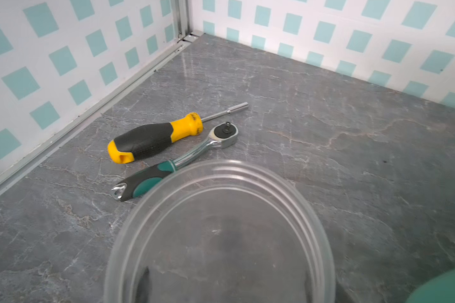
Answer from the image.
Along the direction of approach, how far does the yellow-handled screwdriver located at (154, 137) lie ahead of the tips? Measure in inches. Around 6.1 in to go.
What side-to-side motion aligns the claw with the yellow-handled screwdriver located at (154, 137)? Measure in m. Best guess: 0.076 m to the left.
